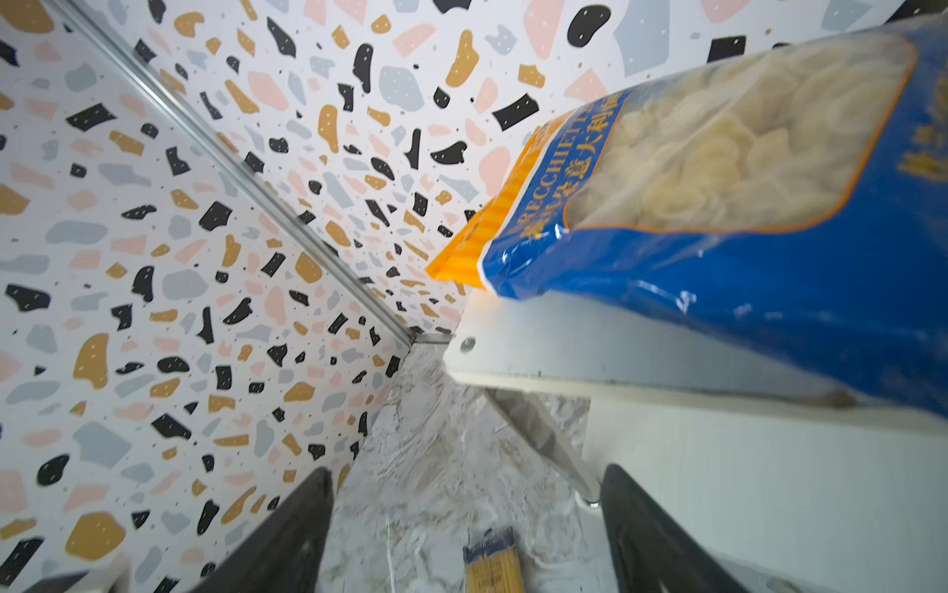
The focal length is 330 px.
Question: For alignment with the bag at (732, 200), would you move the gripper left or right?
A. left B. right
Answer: B

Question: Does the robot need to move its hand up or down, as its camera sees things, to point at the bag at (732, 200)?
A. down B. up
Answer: B

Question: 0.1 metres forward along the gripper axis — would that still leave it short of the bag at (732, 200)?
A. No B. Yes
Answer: A

